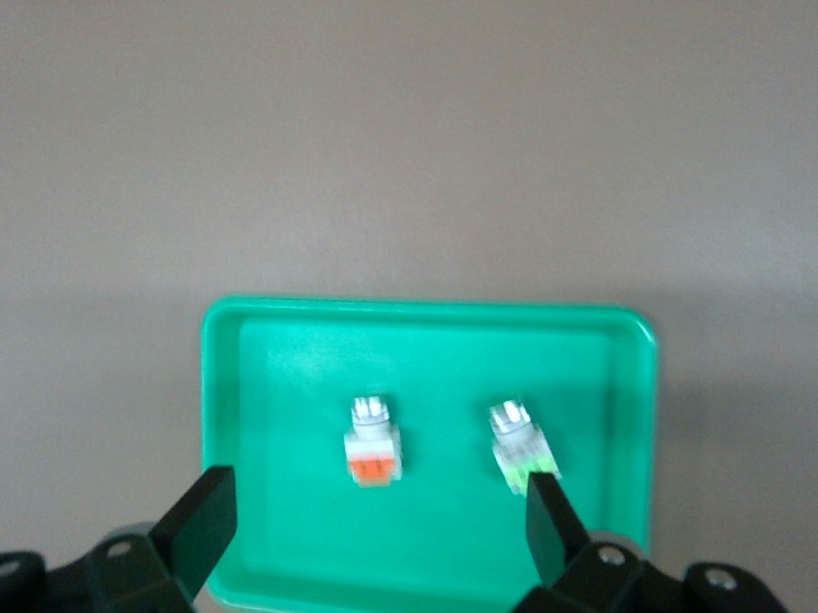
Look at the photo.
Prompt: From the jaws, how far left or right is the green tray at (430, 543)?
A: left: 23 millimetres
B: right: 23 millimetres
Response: B

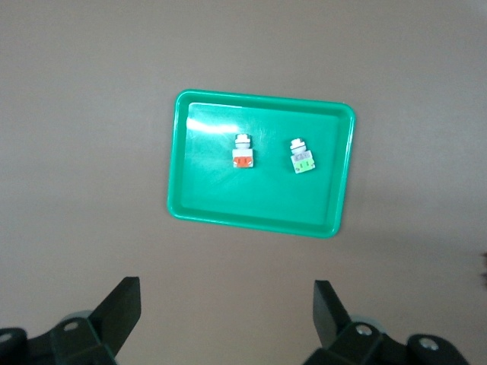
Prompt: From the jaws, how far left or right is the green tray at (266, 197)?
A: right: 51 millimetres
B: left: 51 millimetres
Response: A

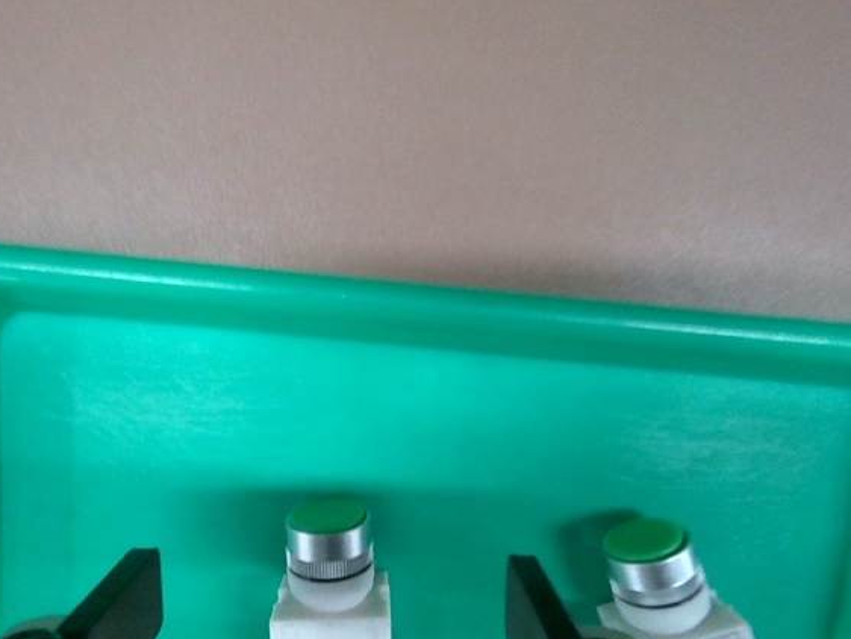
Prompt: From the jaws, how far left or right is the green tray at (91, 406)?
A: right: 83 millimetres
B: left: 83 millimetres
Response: B

